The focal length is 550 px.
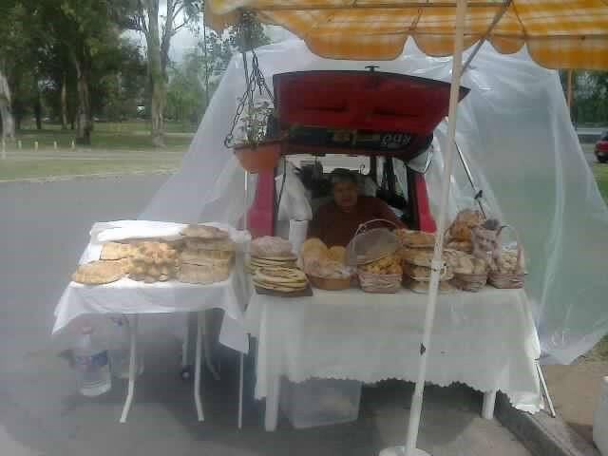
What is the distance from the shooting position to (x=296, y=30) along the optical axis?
3.11 metres

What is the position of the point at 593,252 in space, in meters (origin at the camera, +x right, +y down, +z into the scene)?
(2.42, 0.20, 4.57)

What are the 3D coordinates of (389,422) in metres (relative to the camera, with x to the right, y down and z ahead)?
(0.57, 1.30, 3.66)

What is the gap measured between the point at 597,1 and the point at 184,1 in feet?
102

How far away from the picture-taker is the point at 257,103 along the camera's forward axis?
4.34 m

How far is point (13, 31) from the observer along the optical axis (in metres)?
30.0

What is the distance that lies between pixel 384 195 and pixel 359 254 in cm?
235

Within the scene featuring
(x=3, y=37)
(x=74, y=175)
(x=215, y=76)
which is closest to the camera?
(x=215, y=76)

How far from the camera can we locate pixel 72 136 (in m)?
42.6

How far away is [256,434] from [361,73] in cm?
249

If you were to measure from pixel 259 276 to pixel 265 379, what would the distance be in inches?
22.9

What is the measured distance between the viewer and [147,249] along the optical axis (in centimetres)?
340

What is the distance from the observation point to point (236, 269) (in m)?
3.67

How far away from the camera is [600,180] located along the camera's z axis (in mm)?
14906

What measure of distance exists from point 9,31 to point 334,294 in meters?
32.7

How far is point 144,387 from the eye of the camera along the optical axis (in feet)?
13.2

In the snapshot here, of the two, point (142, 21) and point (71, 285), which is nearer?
point (71, 285)

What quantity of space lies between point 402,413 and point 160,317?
274 cm

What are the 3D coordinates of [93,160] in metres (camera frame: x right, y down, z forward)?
(-8.43, -2.72, 21.88)

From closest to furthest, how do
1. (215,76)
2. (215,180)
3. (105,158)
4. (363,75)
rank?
(363,75)
(215,180)
(215,76)
(105,158)

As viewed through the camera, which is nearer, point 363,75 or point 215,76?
point 363,75

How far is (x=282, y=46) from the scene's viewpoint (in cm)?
530

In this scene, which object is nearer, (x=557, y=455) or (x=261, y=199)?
(x=557, y=455)
